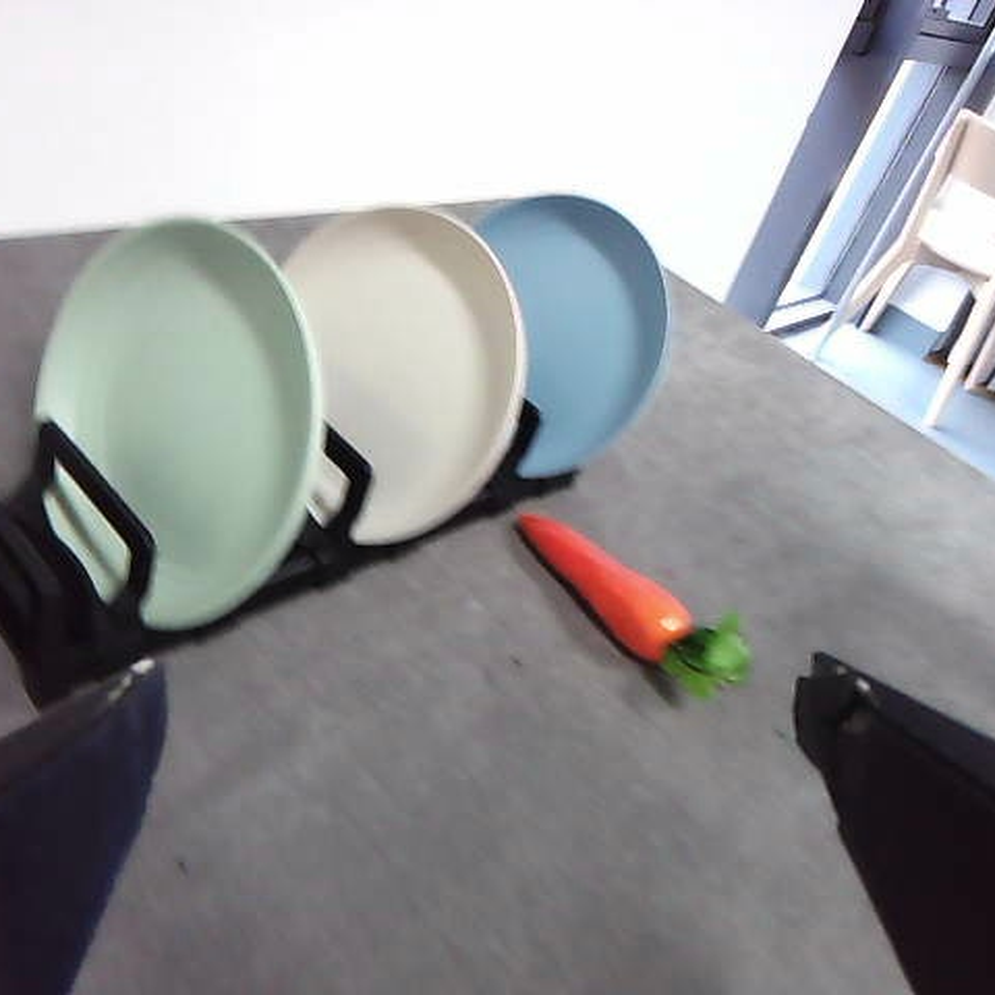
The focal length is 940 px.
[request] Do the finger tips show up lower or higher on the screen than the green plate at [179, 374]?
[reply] lower
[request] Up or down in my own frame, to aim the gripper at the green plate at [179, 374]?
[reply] down
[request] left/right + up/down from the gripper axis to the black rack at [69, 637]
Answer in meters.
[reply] left by 0.200 meters, down by 0.148 meters
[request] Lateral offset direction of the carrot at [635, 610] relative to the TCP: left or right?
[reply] right
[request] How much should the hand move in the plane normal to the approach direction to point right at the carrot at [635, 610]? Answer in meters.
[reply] right by 0.089 meters, down by 0.191 meters
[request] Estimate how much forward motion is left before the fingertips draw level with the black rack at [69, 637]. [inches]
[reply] 11.2 inches
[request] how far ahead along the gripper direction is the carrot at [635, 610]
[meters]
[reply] 0.395 meters
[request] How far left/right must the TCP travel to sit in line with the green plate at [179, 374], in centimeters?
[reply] left by 16.4 centimeters
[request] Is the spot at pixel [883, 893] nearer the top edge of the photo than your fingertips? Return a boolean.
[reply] false
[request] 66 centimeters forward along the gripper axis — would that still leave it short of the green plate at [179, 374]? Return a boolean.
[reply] false
